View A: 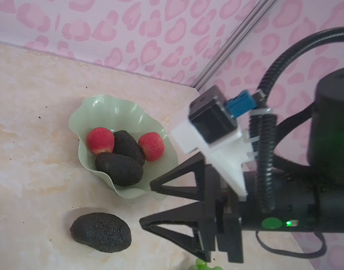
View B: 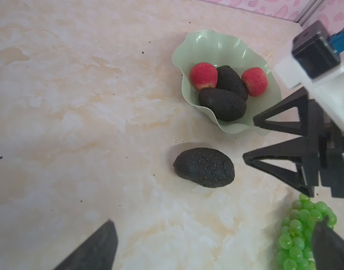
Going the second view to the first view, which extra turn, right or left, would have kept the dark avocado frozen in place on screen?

left

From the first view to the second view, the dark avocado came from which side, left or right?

left

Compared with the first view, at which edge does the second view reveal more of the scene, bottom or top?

bottom

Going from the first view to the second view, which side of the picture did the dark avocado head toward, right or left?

right

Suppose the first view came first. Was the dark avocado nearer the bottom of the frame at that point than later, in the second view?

yes

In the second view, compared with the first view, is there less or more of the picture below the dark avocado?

more

